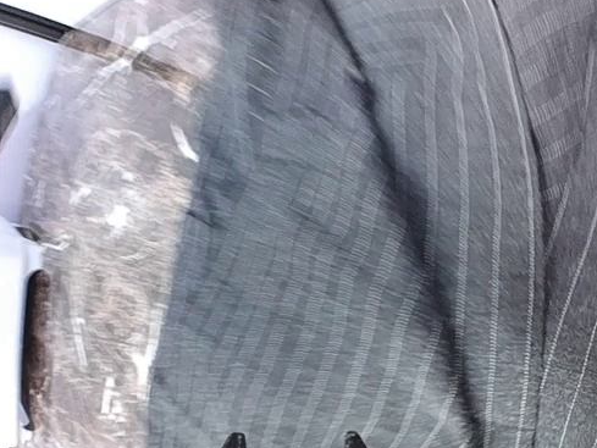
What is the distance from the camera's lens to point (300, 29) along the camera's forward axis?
20.8 centimetres

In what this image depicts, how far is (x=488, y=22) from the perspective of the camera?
14.2 centimetres

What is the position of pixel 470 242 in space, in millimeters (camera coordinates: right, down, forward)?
(61, 6, 139)

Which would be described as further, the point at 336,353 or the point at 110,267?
the point at 110,267

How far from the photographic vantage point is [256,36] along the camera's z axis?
231 millimetres

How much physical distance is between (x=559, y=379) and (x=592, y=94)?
9.6 centimetres

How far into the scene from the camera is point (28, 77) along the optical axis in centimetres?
57.0

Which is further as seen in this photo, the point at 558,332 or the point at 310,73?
the point at 310,73

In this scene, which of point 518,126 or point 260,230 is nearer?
point 518,126

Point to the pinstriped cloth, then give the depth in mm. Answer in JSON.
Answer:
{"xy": [401, 249], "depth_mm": 150}

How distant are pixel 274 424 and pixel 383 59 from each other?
6.57 inches

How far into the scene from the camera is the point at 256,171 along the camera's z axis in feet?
0.688

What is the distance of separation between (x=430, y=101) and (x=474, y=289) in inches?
2.94

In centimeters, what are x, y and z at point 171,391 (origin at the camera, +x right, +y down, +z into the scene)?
(-6.9, 9.1, 20.9)

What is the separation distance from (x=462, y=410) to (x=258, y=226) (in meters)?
0.121

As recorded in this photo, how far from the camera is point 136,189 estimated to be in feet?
0.976

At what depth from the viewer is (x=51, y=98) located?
0.537 m

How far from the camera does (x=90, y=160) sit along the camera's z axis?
1.214 feet
